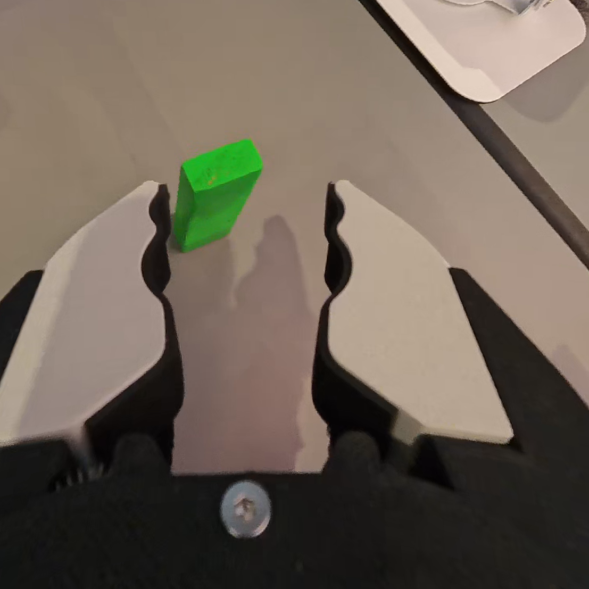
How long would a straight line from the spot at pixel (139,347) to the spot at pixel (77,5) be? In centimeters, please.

roughly 27.3 cm

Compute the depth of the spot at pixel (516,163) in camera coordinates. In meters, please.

I'd estimate 0.308 m.

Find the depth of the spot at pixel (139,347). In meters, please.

0.076 m.

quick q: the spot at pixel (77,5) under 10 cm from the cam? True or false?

False

